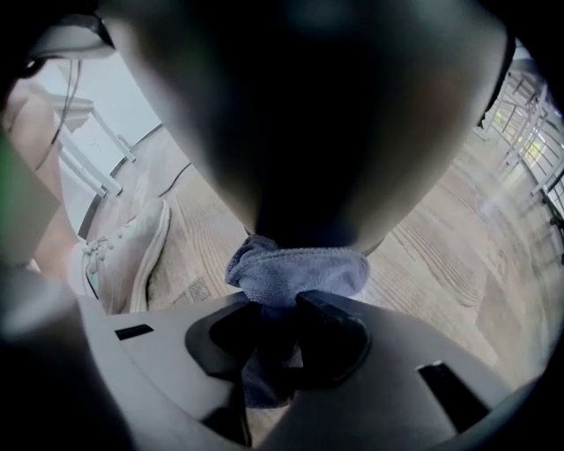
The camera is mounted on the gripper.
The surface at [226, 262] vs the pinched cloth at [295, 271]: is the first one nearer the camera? Nope.
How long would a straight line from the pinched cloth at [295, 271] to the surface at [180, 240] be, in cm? 21.8 cm.
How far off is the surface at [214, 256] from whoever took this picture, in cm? 17.5 cm.
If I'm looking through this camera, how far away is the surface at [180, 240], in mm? 201 mm.
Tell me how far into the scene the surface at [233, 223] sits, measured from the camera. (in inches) 7.8 in.
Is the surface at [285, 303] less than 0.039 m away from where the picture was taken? Nope.
